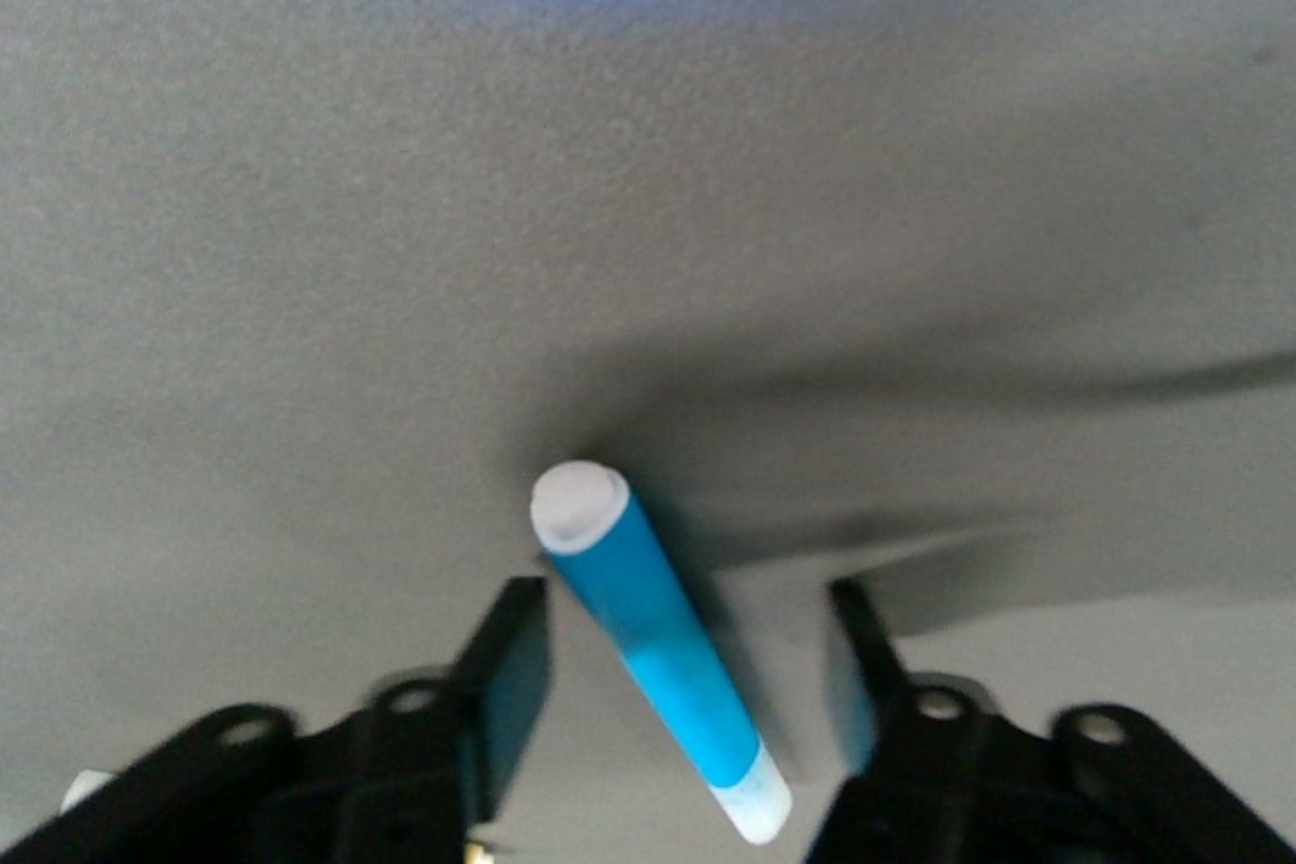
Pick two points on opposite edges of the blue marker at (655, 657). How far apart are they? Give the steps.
Actual span ≈ 1.4 cm
Edges: (630, 672), (702, 631)
Span in the image = √((702 − 630)² + (672 − 631)²) = 83 px
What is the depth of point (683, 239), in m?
0.098
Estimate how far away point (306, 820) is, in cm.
10.2
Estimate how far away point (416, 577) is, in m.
0.158
